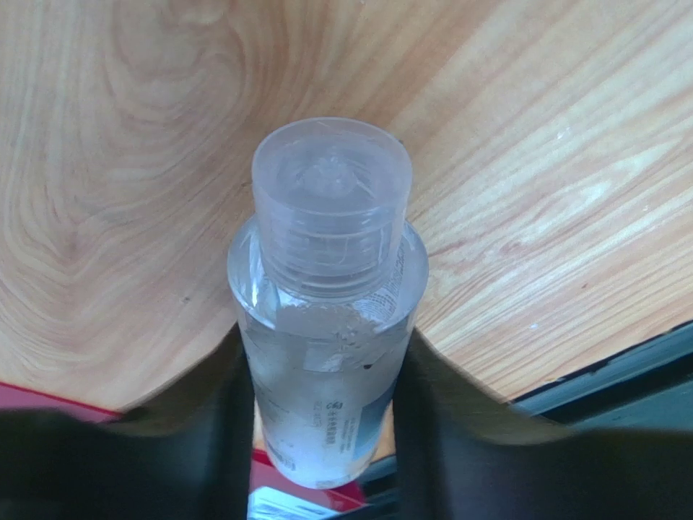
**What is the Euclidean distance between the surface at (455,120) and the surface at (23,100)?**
3.4 inches

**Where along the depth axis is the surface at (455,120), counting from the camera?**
3.8 inches

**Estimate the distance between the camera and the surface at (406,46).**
3.3 inches

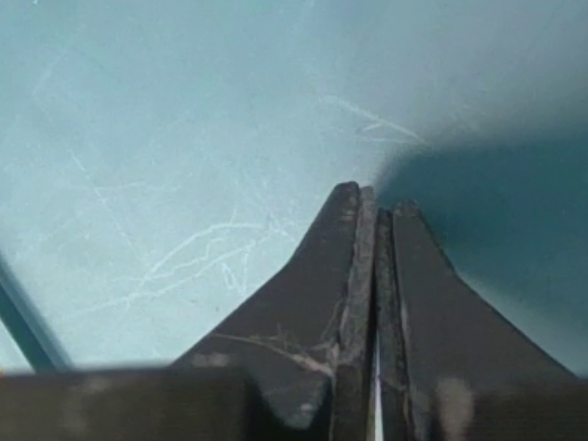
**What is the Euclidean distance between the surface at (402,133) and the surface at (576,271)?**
1.4 inches

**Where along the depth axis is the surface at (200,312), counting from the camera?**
7.4 inches

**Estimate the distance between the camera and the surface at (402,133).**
6.2 inches

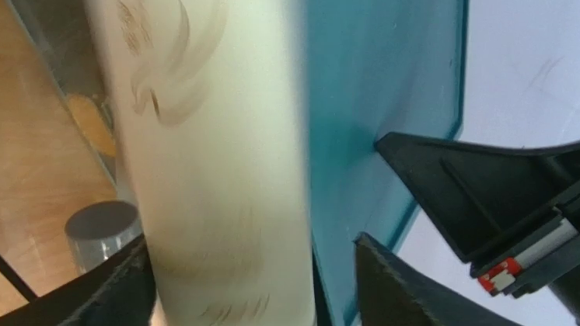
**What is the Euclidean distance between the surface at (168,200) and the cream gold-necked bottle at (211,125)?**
0.9 inches

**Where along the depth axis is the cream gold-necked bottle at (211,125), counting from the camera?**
4.2 inches

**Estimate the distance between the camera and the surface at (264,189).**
4.6 inches

